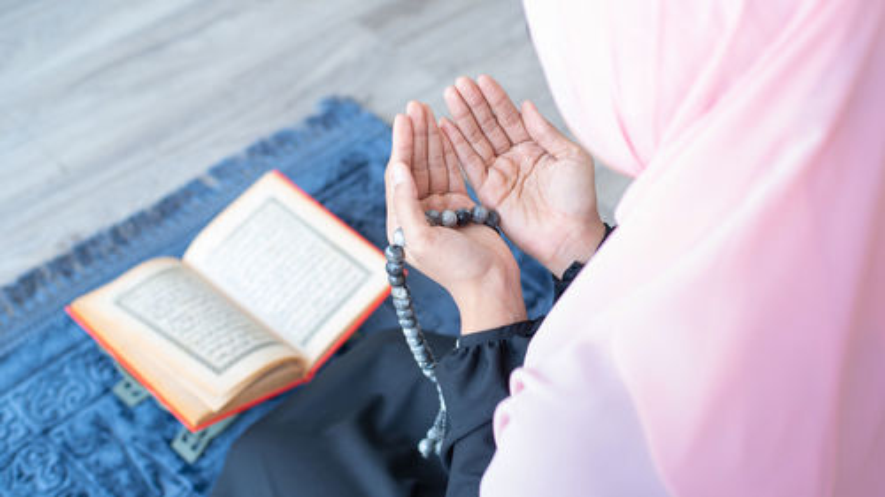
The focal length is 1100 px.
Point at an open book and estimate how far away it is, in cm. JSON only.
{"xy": [241, 303], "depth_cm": 106.5}
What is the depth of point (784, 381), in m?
0.63
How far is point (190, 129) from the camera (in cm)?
134.1
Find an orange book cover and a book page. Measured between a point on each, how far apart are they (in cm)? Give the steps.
Orange book cover: at (271, 393), depth ≈ 100.5 cm
Book page: at (184, 329), depth ≈ 98.9 cm
Gap across the image ≈ 9.6 cm
Depth gap = 100.5 − 98.9 = 1.6 cm
Straight-line distance = √(gap across the image² + depth gap²) = √(9.6² + 1.6²) = 9.7 cm
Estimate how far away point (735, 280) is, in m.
0.61
